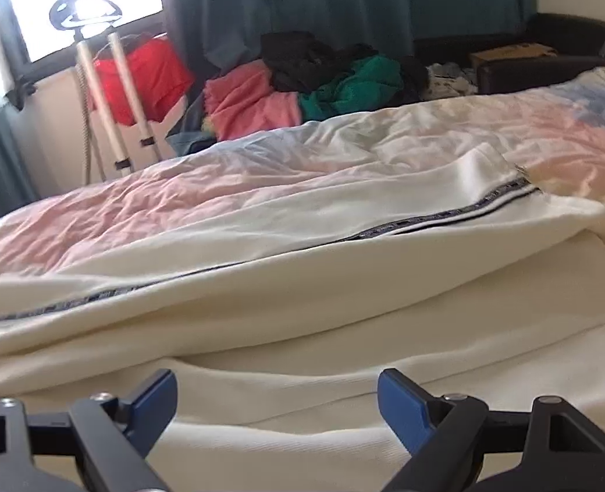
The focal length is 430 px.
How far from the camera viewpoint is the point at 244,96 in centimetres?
137.9

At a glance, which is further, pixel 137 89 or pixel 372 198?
pixel 137 89

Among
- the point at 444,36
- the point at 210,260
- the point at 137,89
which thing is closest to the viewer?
the point at 210,260

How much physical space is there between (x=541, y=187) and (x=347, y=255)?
30.6 centimetres

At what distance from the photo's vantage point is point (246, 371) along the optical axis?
294 mm

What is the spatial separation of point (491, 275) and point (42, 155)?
1859mm

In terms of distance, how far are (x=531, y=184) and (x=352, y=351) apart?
1.070 ft

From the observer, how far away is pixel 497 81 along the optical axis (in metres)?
1.01

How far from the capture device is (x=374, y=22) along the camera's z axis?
4.767ft

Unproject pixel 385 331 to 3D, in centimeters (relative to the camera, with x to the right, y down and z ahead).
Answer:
(6.1, 6.1, 30.6)

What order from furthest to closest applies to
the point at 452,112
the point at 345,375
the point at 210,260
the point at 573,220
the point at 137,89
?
the point at 137,89
the point at 452,112
the point at 210,260
the point at 573,220
the point at 345,375

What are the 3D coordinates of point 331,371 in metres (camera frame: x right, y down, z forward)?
(0.020, 0.085, 0.285)

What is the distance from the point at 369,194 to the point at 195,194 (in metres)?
0.24

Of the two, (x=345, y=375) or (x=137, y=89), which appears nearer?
(x=345, y=375)

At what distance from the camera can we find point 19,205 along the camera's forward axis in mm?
1575

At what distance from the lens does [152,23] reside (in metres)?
1.45

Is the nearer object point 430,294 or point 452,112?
point 430,294

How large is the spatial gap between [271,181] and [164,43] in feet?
3.23

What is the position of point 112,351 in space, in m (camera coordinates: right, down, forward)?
(-0.139, 0.077, 0.289)

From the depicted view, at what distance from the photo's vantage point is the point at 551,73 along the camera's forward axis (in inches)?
38.34

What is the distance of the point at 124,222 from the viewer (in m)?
0.55

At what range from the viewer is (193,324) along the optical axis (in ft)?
1.00

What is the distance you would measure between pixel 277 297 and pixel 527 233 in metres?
0.22
